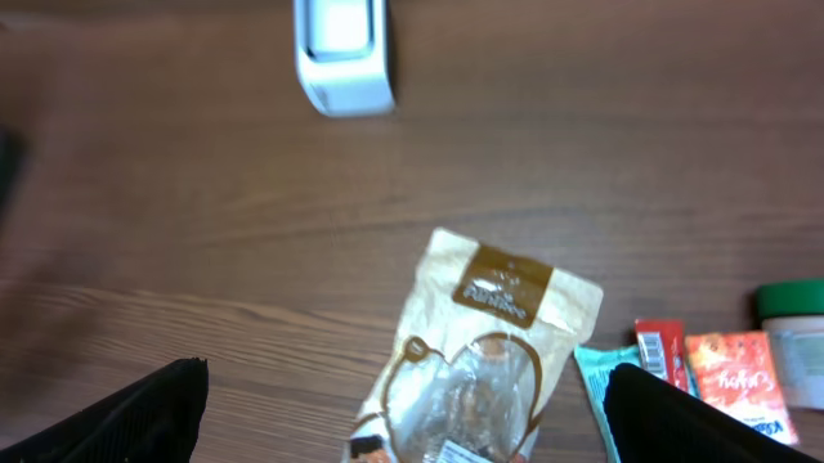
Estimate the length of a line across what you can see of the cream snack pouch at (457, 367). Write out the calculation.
True span ≈ 13.4 cm
Edges: (394, 342), (544, 402)
Apparent span = √((544 - 394)² + (402 - 342)²) = 162 px
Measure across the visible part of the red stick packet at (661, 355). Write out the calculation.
True span ≈ 3.1 cm
Edges: (642, 357), (683, 353)
Apparent span = √((683 - 642)² + (357 - 353)²) = 41 px
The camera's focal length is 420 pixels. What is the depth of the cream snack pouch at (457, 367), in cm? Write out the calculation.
Distance from the camera = focal length · true span / apparent span = 420 · 13.4 / 162 = 34.7 cm
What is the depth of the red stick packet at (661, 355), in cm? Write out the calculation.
Distance from the camera = focal length · true span / apparent span = 420 · 3.1 / 41 = 31.8 cm
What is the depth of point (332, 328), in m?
0.393
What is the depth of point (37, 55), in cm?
60.0
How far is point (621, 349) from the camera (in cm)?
33.8
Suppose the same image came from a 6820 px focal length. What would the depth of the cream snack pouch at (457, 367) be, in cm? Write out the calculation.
Distance from the camera = focal length · true span / apparent span = 6820 · 13.4 / 162 = 564.1 cm
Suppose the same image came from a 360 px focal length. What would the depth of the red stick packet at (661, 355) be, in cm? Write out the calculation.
Distance from the camera = focal length · true span / apparent span = 360 · 3.1 / 41 = 27.2 cm
